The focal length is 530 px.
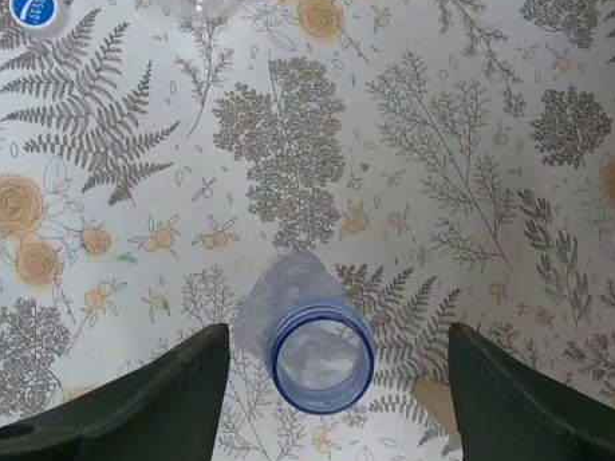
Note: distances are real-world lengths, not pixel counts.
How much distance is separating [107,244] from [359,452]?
0.727 feet

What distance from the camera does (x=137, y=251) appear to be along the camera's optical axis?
0.355 m

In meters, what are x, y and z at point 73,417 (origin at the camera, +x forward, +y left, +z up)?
(0.082, 0.037, -0.029)

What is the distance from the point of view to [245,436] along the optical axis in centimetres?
35.3

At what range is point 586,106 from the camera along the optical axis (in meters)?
0.376

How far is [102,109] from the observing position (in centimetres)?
35.9

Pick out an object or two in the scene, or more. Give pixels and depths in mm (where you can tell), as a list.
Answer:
- table (476, 142): 370 mm
- bluish bottle (322, 357)

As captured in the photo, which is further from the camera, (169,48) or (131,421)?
(169,48)

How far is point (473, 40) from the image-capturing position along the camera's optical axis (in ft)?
1.226

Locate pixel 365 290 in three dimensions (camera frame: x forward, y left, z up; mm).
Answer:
(361, -40, -41)

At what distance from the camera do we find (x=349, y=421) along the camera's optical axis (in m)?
0.356

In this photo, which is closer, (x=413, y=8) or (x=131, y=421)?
(x=131, y=421)

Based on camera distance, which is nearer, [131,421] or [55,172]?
[131,421]

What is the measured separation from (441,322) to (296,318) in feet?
0.793

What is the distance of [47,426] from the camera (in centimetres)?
7.7

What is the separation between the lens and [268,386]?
1.166 ft

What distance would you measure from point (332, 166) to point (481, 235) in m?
0.116

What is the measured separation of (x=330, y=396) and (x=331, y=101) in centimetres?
25.9
